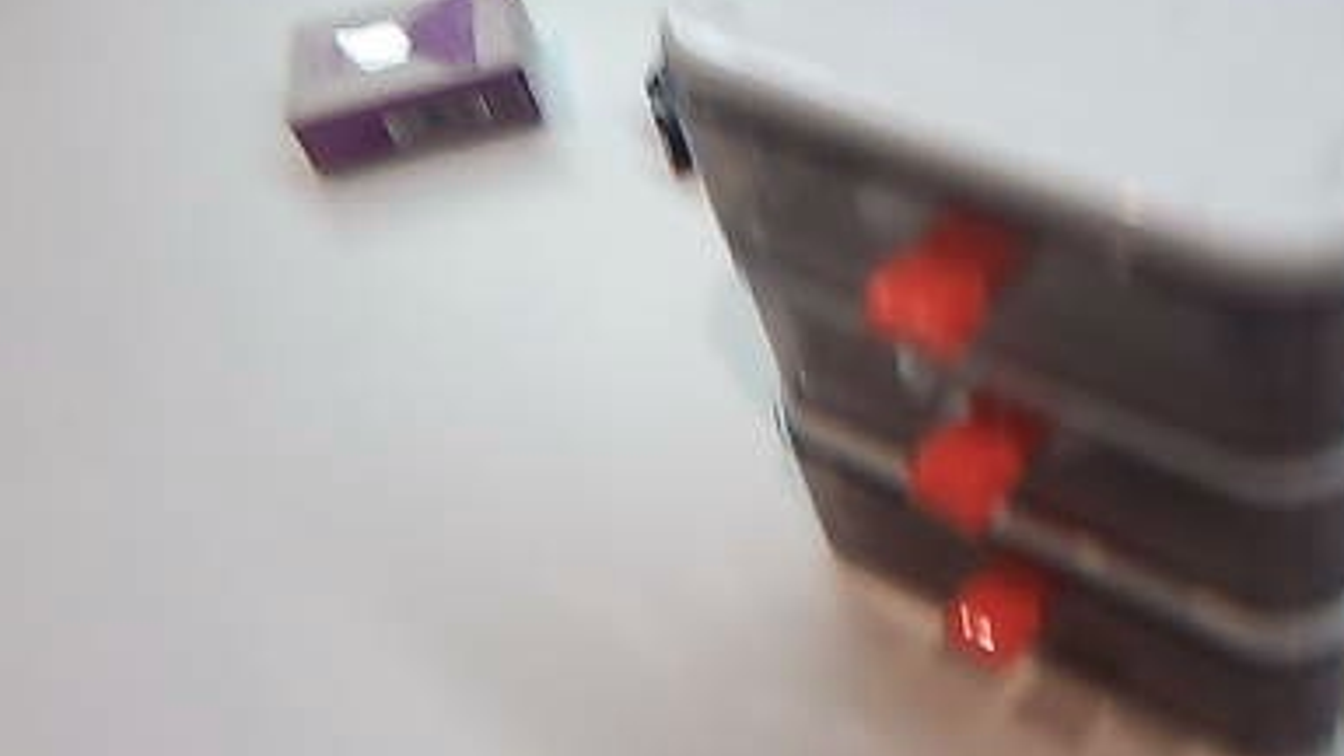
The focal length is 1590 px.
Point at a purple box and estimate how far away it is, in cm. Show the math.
Pixel: (390, 78)
Opposite edges: (288, 106), (533, 46)
Size in pixels = √((533 − 288)² + (106 − 46)²) = 252 px
Real size ≈ 7.7 cm
Distance = focal length × real size / size in pixels = 1590 × 7.7 / 252 = 48.6 cm
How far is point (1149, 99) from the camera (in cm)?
23.5
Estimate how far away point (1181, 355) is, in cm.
24.0
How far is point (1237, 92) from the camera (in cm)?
23.3
